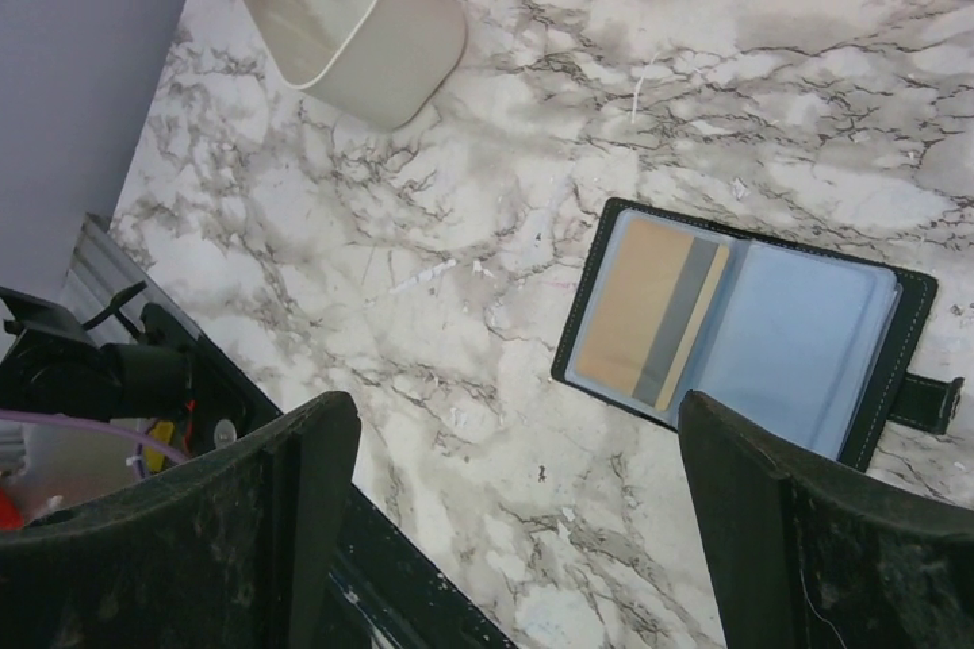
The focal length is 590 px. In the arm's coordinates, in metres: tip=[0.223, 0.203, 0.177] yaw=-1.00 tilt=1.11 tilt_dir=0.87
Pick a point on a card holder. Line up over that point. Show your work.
Card holder: pixel (725, 311)
Going straight down, the gripper lands at: (698, 409)
Error right in the picture ≈ 0.019 m
Error up in the picture ≈ 0.045 m
Picture right, in the arm's axes = (cos(yaw), sin(yaw)) = (cos(-1.00), sin(-1.00)) = (0.540, -0.841)
Picture up, in the arm's axes = (-sin(yaw), cos(yaw)) = (0.841, 0.540)
Move = error right × picture right + error up × picture up = 0.019 × (0.540, -0.841) + 0.045 × (0.841, 0.540) = (0.048, 0.008) m
Goal = tip + move = (0.223, 0.203) + (0.048, 0.008) = (0.271, 0.211) m
Distance to move = √(0.048² + 0.008²) = 0.049 m
Already lined up (within 0.02 m)? 0.049 ≥ 0.02, so no
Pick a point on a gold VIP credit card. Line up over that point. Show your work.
Gold VIP credit card: pixel (662, 271)
Going straight down, the gripper lands at: (698, 409)
Error right in the picture ≈ -0.011 m
Error up in the picture ≈ 0.069 m
Picture right, in the arm's axes = (cos(yaw), sin(yaw)) = (cos(-1.00), sin(-1.00)) = (0.540, -0.841)
Picture up, in the arm's axes = (-sin(yaw), cos(yaw)) = (0.841, 0.540)
Move = error right × picture right + error up × picture up = -0.011 × (0.540, -0.841) + 0.069 × (0.841, 0.540) = (0.052, 0.047) m
Goal = tip + move = (0.223, 0.203) + (0.052, 0.047) = (0.275, 0.250) m
Distance to move = √(0.052² + 0.047²) = 0.070 m
Already lined up (within 0.02 m)? 0.070 ≥ 0.02, so no
